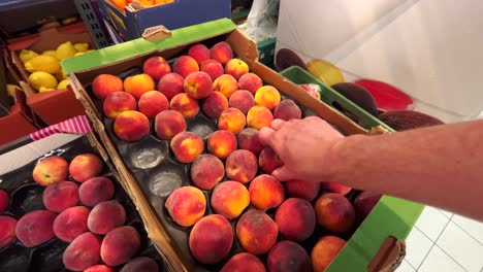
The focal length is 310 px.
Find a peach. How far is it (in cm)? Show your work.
Position in the image: (211, 239)
Edges: (201, 263), (220, 215)
Span in the image = sqrt((220 - 201)^2 + (263 - 215)^2) = 52 px
Actual span ≈ 7.4 cm
Distance from the camera = focal length * actual span / span in the image = 310 * 7.4 / 52 = 44.1 cm
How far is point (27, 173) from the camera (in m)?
0.574
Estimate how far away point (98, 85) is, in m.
0.584
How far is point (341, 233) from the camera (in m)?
0.481
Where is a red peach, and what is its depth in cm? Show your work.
Position in the image: (186, 205)
Edges: (171, 217), (202, 192)
Span in the image = sqrt((202 - 171)^2 + (217 - 192)^2) = 40 px
Actual span ≈ 6.1 cm
Distance from the camera = focal length * actual span / span in the image = 310 * 6.1 / 40 = 47.3 cm
